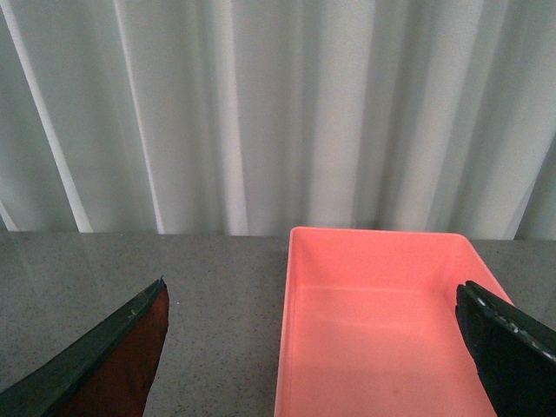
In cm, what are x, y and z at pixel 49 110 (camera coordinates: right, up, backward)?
(-36.8, 16.4, -55.0)

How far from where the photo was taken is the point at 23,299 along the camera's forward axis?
517mm

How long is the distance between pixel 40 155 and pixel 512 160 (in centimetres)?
82.4

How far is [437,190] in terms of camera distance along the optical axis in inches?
23.54

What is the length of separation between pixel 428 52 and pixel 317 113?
18.2cm

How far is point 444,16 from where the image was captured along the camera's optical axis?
472 mm

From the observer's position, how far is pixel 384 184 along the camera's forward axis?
2.115 ft

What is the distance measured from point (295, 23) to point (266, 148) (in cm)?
19.8

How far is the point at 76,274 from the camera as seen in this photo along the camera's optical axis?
56.6 centimetres

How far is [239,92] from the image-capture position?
0.538 metres

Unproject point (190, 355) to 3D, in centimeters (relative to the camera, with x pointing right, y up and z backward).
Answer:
(-10.9, -17.9, -43.0)

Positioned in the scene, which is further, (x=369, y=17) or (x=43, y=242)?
(x=43, y=242)

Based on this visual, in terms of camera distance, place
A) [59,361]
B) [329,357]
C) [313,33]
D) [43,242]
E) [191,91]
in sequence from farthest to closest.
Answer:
[43,242] > [191,91] > [313,33] > [329,357] > [59,361]

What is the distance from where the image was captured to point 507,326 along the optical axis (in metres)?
0.078

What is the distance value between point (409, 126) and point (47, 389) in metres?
0.595

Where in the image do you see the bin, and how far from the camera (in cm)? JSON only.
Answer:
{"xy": [382, 330], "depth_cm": 46.2}

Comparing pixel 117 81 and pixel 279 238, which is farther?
pixel 279 238

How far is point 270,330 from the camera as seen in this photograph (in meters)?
0.466
